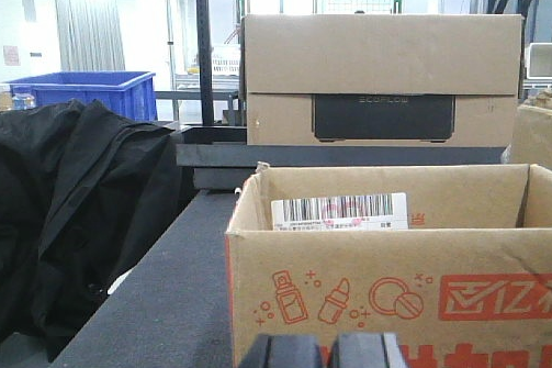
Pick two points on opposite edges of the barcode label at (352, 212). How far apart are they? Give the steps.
True size ≈ 9.7 cm
Endpoints: (271, 212), (407, 212)
Size in pixels = 407 − 271 = 136 px
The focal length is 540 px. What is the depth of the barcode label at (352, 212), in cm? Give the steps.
Depth = focal length × true size / size in pixels = 540 × 9.7 / 136 = 38.5 cm
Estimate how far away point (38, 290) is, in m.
1.105
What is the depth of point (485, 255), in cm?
24.0
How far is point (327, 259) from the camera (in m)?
0.240
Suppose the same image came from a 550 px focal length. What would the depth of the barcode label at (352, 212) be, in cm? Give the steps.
Depth = focal length × true size / size in pixels = 550 × 9.7 / 136 = 39.2 cm
